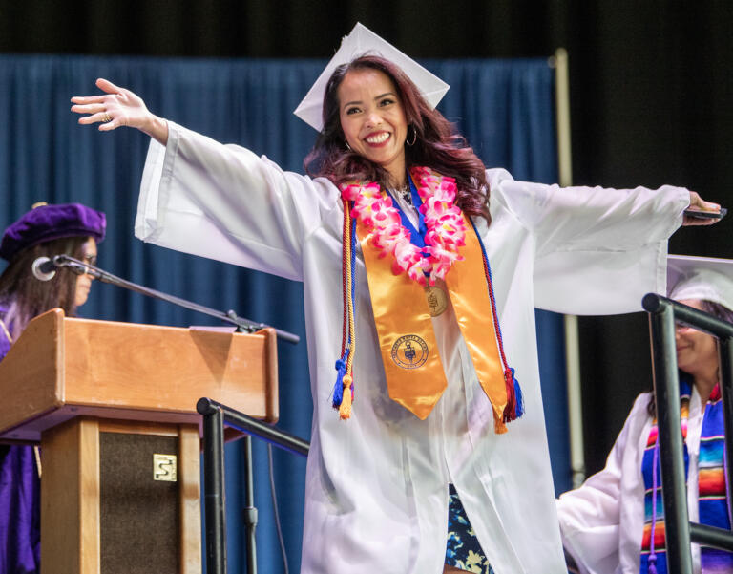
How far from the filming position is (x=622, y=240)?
5.36 m

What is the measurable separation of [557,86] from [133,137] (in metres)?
1.91

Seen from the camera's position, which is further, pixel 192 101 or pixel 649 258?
pixel 192 101

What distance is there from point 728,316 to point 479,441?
214 centimetres

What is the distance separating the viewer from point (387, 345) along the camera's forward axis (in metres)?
4.56

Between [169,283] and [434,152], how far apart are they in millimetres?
4437

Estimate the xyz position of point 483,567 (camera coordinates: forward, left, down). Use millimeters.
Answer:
(4387, -228, 548)

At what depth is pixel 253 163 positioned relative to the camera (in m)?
4.77

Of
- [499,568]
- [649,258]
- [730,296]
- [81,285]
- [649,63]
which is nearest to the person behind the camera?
[499,568]

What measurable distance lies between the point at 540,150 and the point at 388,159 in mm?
5056

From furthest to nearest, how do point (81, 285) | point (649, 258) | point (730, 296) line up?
point (81, 285)
point (730, 296)
point (649, 258)

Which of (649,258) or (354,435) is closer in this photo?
(354,435)

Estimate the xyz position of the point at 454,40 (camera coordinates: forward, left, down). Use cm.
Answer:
(1023, -40, -112)

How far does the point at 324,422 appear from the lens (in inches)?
177

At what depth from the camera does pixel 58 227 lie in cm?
757

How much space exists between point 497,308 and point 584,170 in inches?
201

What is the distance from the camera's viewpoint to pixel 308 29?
10.1m

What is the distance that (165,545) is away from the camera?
494cm

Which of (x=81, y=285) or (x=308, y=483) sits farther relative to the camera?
(x=81, y=285)

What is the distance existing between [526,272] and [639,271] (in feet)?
1.72

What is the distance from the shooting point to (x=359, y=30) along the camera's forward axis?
17.9ft

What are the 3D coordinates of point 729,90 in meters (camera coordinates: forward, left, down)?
(9.66, -1.56, -0.84)

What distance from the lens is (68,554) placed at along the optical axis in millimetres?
4719
